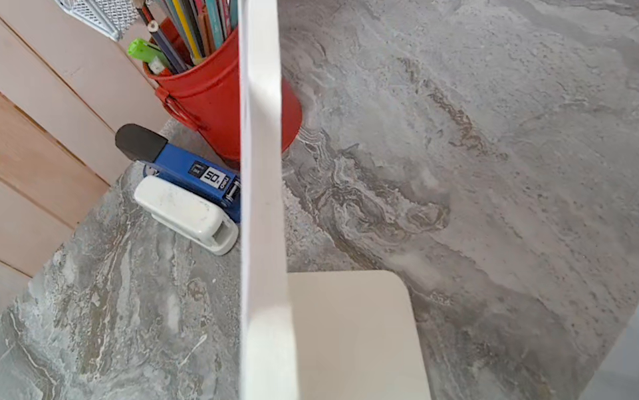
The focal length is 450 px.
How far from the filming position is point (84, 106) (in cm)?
48.9

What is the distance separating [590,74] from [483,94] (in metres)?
0.067

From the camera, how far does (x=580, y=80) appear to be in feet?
1.071

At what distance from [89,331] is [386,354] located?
10.63 inches

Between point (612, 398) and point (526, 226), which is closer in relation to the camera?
point (612, 398)

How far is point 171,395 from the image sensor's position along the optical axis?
32.2 centimetres

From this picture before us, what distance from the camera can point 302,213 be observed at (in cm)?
36.1

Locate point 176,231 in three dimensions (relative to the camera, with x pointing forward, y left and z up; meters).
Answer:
(0.399, 0.134, -0.027)

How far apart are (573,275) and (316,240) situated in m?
0.163

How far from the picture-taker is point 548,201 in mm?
294

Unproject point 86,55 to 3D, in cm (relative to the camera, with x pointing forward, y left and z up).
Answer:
(47.5, 26.5, 15.3)

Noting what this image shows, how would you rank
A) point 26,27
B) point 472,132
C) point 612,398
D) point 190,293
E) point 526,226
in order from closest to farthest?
1. point 612,398
2. point 526,226
3. point 472,132
4. point 190,293
5. point 26,27

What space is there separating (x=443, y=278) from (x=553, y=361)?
0.228ft

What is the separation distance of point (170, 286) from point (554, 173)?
299 mm

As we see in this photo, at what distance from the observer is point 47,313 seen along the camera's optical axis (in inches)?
16.39

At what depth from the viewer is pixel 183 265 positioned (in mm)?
379

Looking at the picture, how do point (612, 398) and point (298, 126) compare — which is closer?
point (612, 398)

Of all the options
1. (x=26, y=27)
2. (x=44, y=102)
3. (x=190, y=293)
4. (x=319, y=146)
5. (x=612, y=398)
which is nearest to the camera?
(x=612, y=398)

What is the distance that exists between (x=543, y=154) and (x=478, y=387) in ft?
0.482

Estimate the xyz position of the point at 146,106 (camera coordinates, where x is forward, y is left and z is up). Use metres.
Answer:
(0.547, 0.224, 0.111)

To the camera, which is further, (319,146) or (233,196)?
(319,146)

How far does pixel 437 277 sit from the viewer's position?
29.5 cm

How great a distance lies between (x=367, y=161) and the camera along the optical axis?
1.191 feet
